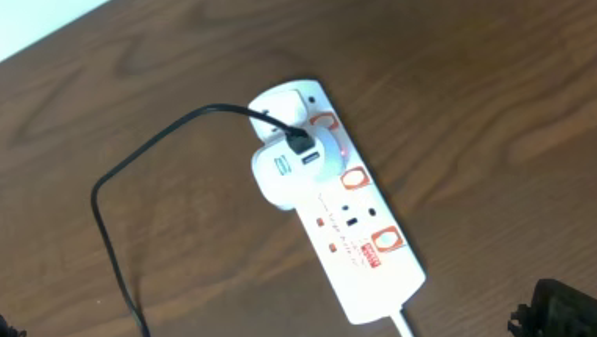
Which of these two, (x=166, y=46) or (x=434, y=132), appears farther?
(x=166, y=46)

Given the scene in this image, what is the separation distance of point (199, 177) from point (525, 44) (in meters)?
0.310

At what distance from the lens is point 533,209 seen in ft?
1.348

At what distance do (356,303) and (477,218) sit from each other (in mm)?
118

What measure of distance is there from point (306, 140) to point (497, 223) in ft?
0.534

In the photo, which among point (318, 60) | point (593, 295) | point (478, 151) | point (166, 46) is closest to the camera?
point (593, 295)

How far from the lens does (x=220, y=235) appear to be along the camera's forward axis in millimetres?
451

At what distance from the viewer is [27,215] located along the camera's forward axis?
1.621 feet

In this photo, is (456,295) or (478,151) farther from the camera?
(478,151)

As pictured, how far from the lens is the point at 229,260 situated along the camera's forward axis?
1.451 ft

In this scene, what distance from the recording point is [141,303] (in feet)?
1.459

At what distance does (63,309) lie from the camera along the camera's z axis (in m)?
0.457

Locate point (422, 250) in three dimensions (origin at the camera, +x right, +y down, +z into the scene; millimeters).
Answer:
(97, 64, 416)

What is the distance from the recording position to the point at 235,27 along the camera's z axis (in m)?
0.514

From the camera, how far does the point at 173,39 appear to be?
52.4cm

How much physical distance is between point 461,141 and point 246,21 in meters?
0.240

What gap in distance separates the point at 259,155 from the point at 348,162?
0.075 meters

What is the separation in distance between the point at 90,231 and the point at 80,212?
23 millimetres

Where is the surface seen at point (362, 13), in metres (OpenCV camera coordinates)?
(0.060, -0.149, 0.491)

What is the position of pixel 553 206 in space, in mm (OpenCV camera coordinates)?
(195, 29, 409)

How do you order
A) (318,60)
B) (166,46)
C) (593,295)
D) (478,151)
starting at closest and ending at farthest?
(593,295) < (478,151) < (318,60) < (166,46)

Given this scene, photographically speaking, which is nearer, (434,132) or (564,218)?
(564,218)

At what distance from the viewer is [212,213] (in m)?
0.458
